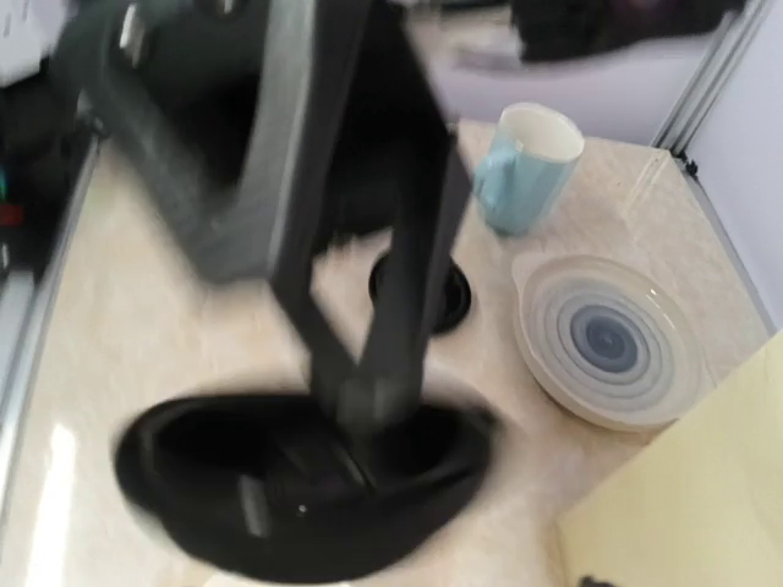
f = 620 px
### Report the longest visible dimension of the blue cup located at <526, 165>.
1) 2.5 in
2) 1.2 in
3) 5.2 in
3)

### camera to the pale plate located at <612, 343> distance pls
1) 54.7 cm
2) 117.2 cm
1)

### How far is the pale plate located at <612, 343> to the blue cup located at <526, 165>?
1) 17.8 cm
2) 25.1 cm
1)

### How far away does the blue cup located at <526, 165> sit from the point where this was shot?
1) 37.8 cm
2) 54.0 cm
2)

